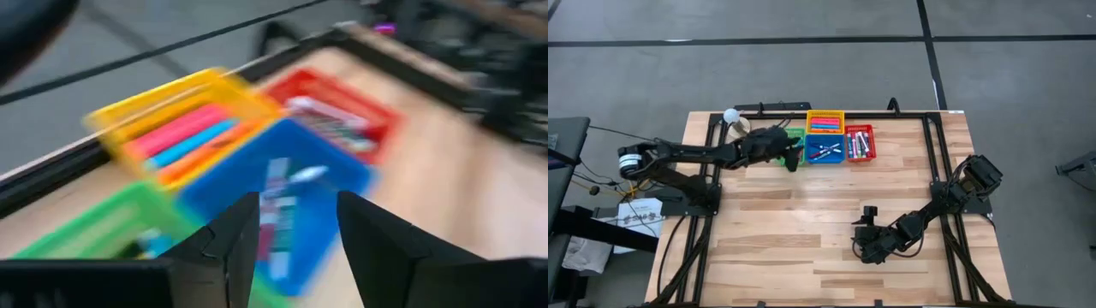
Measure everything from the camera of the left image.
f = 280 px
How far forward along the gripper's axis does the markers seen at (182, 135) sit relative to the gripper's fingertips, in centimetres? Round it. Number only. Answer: 19
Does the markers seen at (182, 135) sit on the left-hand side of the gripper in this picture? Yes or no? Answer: Yes.
